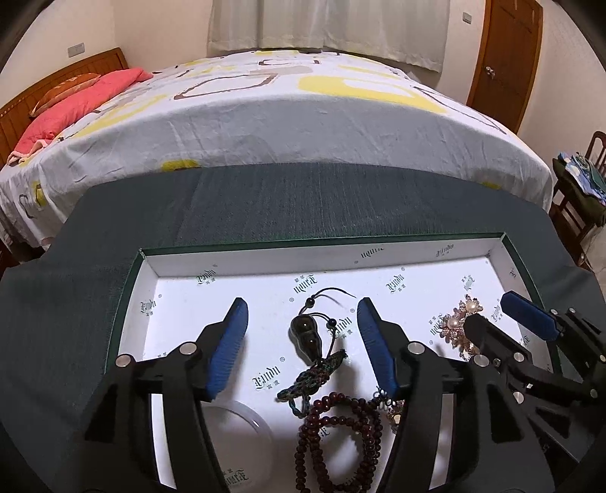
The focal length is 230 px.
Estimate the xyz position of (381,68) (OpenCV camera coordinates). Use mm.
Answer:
(374, -840, 829)

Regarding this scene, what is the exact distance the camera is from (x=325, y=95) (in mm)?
285

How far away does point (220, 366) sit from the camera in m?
0.074

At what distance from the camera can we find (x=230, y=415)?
0.361 ft

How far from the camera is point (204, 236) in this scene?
22.7cm

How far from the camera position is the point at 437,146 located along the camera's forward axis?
0.305 metres

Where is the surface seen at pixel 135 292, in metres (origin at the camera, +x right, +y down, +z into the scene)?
(-0.122, 0.034, 0.135)

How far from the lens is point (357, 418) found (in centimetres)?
11.0

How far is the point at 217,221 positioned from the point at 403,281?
7.61 inches

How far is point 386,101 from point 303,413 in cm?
37.8

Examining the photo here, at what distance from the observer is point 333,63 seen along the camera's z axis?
26.03 inches

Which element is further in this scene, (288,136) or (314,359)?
(288,136)

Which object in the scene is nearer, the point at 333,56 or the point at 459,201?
the point at 459,201

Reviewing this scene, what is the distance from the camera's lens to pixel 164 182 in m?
0.293

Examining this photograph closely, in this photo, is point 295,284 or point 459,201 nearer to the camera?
point 295,284

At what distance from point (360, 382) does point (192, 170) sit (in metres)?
0.340

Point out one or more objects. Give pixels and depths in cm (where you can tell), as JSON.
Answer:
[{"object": "dark green cloth-covered table", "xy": [303, 197], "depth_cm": 26.6}, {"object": "dark red bead bracelet", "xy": [341, 429]}, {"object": "white tray", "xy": [303, 260], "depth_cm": 16.8}, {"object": "wooden chair", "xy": [575, 197]}, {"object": "bed", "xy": [284, 95], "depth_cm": 28.8}, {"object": "dark gourd pendant", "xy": [306, 336], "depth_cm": 13.5}]

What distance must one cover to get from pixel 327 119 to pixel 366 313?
28.4 centimetres
